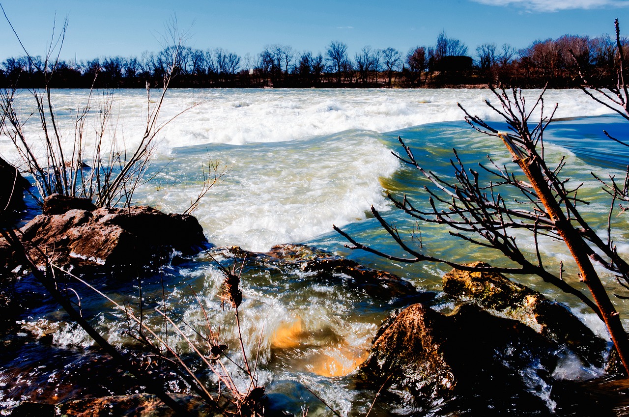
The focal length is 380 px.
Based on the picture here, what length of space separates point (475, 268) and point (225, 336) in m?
2.45

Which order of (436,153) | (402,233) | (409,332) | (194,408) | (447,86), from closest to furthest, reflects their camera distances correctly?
(194,408) < (409,332) < (402,233) < (436,153) < (447,86)

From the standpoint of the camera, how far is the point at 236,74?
60.6m

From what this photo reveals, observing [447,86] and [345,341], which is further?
[447,86]

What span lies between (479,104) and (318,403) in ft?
83.6

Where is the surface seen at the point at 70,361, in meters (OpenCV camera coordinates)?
(-1.50, 0.94, 2.32)

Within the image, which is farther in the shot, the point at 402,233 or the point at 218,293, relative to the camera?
the point at 402,233

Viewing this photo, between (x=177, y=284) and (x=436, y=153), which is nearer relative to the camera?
(x=177, y=284)

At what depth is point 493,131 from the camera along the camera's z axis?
1.27 meters

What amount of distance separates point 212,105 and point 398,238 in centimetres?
2198

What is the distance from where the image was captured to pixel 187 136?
1349 centimetres

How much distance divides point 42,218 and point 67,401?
3.16 meters

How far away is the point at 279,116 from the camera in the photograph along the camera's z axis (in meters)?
18.6

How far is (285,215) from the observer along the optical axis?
6535mm

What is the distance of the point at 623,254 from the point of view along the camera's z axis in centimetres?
483

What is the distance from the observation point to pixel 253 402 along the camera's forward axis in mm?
1110

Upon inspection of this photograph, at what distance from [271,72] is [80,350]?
64.3 metres

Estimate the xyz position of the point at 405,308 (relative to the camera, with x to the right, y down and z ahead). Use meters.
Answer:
(0.63, 0.70, 2.62)

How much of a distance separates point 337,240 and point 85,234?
311 centimetres

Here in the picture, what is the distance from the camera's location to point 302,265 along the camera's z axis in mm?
4266

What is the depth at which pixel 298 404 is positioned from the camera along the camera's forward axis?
2.23 m

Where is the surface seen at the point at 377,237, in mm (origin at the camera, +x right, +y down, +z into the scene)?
(939, 435, 5664)

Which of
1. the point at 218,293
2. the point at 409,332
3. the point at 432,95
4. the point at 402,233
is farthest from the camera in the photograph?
the point at 432,95
